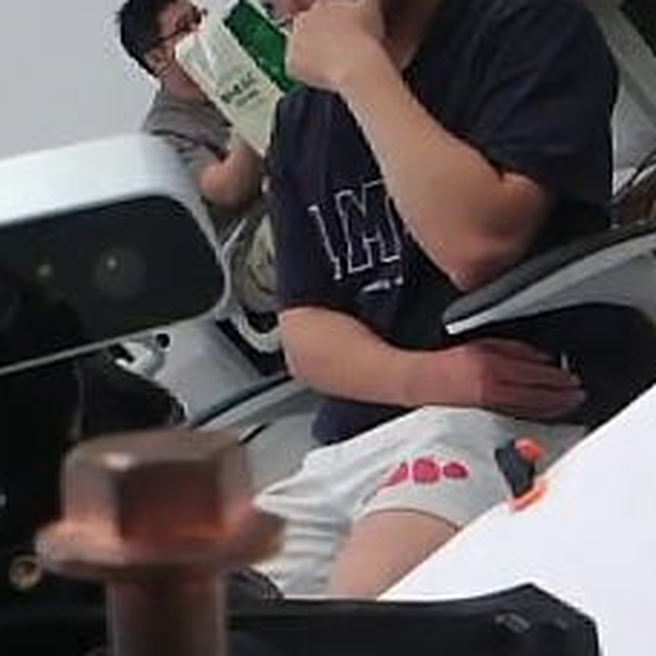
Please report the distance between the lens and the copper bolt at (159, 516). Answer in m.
Approx. 0.098 meters.
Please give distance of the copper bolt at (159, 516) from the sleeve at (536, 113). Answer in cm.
Approx. 129.2 centimeters.
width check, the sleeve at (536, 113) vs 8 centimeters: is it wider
Yes.
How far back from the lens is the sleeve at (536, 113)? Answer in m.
Approx. 1.307 meters.
